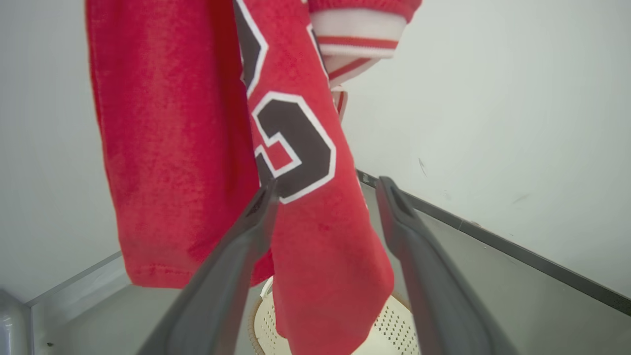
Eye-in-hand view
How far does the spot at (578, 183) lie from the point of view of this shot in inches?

approximately 20.6 inches

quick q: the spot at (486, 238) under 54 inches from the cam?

yes

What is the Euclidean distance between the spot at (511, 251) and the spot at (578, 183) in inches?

approximately 10.2 inches

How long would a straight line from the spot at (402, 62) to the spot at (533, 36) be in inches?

approximately 12.2 inches

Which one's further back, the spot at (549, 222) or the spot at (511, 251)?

the spot at (511, 251)

